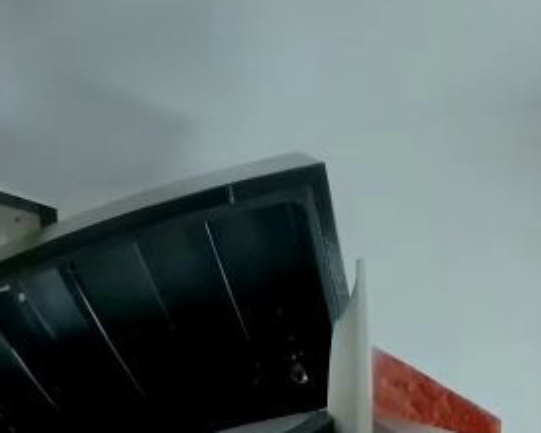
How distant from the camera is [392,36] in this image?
25.97 inches

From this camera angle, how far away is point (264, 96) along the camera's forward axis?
842 mm

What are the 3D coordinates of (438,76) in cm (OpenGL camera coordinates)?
(50.5, 46.2, -83.0)

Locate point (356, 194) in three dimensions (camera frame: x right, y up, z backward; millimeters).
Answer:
(311, 85, -1077)

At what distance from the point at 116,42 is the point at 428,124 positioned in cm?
105.6

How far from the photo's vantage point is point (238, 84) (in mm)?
773

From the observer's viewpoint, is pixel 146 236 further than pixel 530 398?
No

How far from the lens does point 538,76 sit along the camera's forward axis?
2.666 ft

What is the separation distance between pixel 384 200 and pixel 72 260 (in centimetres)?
97.4

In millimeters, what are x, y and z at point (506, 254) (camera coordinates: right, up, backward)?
(949, -132, -983)

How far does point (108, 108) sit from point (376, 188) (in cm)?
88.0

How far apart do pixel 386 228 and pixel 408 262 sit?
0.152 m

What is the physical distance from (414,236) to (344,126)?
1.601 ft

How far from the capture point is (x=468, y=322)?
960 mm

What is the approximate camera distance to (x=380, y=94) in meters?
0.908

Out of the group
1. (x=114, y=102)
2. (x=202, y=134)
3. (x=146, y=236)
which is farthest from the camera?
(x=202, y=134)

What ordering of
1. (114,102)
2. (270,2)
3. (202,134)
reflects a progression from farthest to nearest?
1. (202,134)
2. (114,102)
3. (270,2)

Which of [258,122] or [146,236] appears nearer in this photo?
[146,236]

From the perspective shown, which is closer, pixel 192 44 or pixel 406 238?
pixel 192 44

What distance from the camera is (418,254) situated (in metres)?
1.016

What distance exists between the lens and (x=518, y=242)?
0.985 m

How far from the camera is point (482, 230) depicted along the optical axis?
101.4 cm

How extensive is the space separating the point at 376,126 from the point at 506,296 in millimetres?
875
